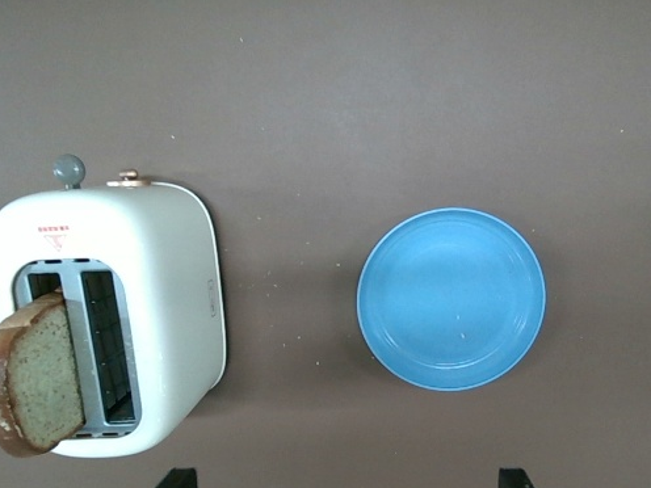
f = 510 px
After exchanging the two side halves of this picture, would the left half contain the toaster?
no
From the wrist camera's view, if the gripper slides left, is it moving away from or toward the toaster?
toward
